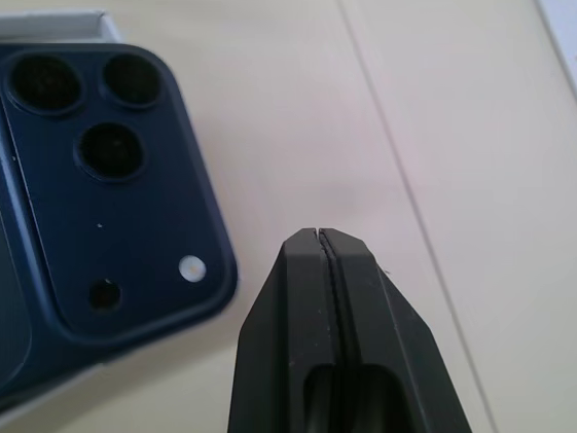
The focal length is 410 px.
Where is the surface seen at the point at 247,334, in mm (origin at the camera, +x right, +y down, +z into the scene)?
(-7, 19, 67)

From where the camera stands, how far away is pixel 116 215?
10.4 cm

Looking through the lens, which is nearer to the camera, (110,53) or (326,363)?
(326,363)

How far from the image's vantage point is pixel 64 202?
0.326 ft

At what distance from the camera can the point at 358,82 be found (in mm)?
217

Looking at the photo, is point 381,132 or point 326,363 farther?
point 381,132

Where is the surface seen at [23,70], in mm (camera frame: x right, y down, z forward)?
(-66, -37, 99)

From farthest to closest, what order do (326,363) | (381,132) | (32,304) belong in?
(381,132) → (32,304) → (326,363)

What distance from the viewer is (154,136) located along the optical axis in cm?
11.3

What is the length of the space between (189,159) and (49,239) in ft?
0.138

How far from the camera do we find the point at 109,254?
101 mm

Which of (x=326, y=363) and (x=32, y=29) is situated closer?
(x=326, y=363)

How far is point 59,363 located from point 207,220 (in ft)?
0.164

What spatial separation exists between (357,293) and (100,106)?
0.085m

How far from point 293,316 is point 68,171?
7.2cm

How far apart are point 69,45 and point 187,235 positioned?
5.9cm

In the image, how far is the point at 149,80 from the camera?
0.117m

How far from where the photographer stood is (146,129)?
0.112 metres

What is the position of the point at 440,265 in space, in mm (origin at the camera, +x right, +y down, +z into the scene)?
(79, 26, 211)

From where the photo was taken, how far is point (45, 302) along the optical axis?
3.60 inches

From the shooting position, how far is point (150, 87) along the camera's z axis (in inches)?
4.58

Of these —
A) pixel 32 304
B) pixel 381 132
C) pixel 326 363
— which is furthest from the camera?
pixel 381 132
